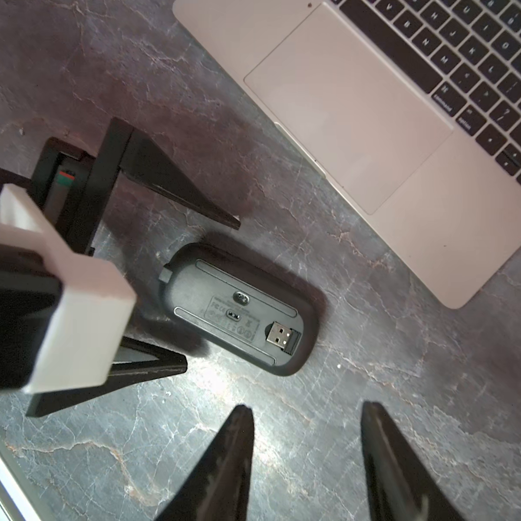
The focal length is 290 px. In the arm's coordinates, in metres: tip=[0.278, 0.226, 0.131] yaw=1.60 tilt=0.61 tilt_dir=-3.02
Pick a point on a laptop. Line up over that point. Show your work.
Laptop: pixel (455, 109)
Where the gripper would land: (316, 354)
Gap right in the picture: about 0.101 m
Gap up in the picture: about 0.164 m
Picture right, in the arm's axes = (cos(yaw), sin(yaw)) = (cos(1.60), sin(1.60)) = (-0.029, 1.000)
Picture up, in the arm's axes = (-sin(yaw), cos(yaw)) = (-1.000, -0.029)
Move = gap right * picture right + gap up * picture up = 0.101 * (-0.029, 1.000) + 0.164 * (-1.000, -0.029) = (-0.167, 0.096) m
Goal = tip + move = (0.278, 0.226) + (-0.167, 0.096) = (0.111, 0.322) m
Distance to move = sqrt((-0.167)^2 + 0.096^2) = 0.193 m
Lined up before moving (within 0.02 m)? 0.193 >= 0.02, so no
